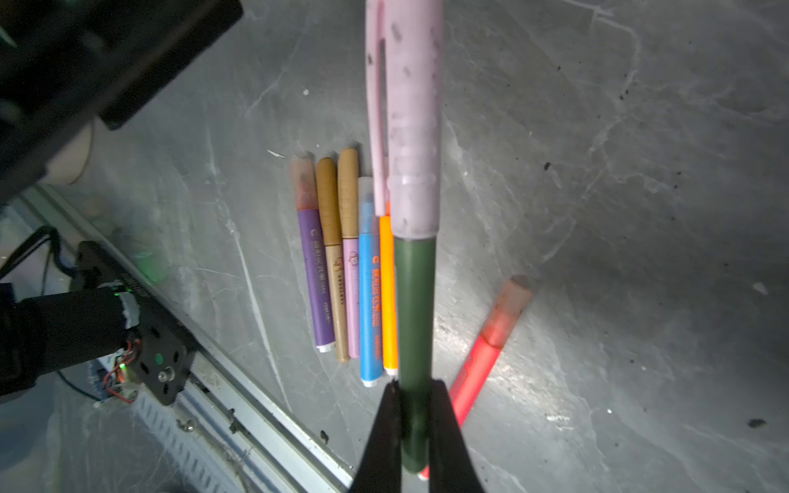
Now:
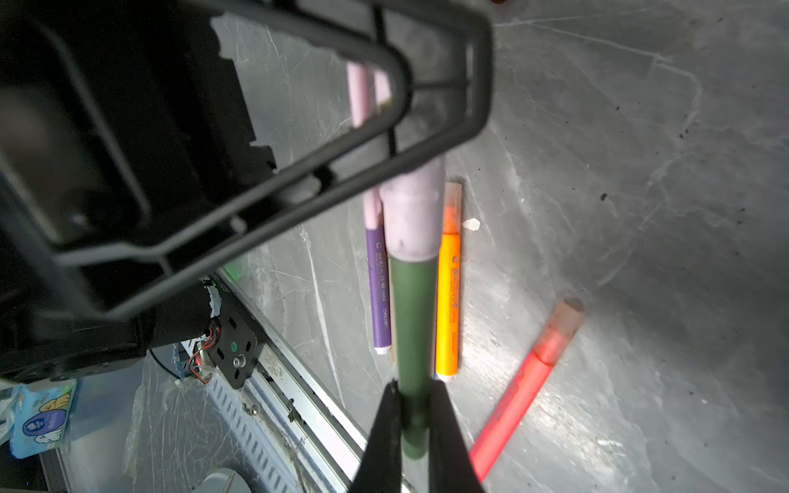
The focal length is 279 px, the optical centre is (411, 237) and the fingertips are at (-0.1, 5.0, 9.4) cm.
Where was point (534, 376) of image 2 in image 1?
[484, 360]
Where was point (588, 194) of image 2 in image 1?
[531, 164]
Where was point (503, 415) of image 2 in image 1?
[455, 403]
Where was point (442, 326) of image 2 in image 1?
[387, 317]
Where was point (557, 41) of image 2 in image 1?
out of view
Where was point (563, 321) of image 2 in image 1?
[510, 301]
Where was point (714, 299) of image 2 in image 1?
[652, 266]
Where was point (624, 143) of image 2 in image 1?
[565, 107]
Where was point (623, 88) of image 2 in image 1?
[564, 45]
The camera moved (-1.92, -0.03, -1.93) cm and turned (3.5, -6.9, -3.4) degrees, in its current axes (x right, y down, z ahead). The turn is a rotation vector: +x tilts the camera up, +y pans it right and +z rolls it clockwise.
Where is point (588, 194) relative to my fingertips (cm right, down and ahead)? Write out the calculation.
Match in image 1: (531, 164)
Lens distortion: small
Without the rotation = (531, 164) rotated by (-3.5, 6.9, 3.4) degrees = (575, 187)
Disparity in x = 575 − 588 = -13 px
Pixels from centre = 575 − 411 = 164 px
Depth = (focal length × move right − pixels from centre × move ahead) ÷ disparity = (279 × (-1.92) − 164 × (-1.93)) ÷ (-13) = (-535.68 − (-316.52)) ÷ (-13) = -219.16 ÷ (-13) = 16.9 cm
Right of the camera ≈ 10.7 cm
Down from the camera ≈ -2.4 cm
Offset = (right, down, depth) − fingertips = (10.7, -2.4, 16.9) − (-0.1, 5.0, 9.4) = (10.8, -7.4, 7.5) cm
Is that point where the fingertips would close? no
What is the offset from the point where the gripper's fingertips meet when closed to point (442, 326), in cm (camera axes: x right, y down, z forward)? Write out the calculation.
Match in image 1: (387, 317)
Lens distortion: small
Without the rotation = (387, 317) rotated by (-3.5, 6.9, 3.4) degrees = (415, 335)
Disparity in x = 415 − 442 = -27 px
Pixels from centre = 415 − 411 = 4 px
Depth = (focal length × move right − pixels from centre × move ahead) ÷ disparity = (279 × (-1.92) − 4 × (-1.93)) ÷ (-27) = (-535.68 − (-7.72)) ÷ (-27) = -527.96 ÷ (-27) = 19.6 cm
Right of the camera ≈ 2.2 cm
Down from the camera ≈ 5.9 cm
Offset = (right, down, depth) − fingertips = (2.2, 5.9, 19.6) − (-0.1, 5.0, 9.4) = (2.3, 0.9, 10.2) cm
Is that point where the fingertips would close? no
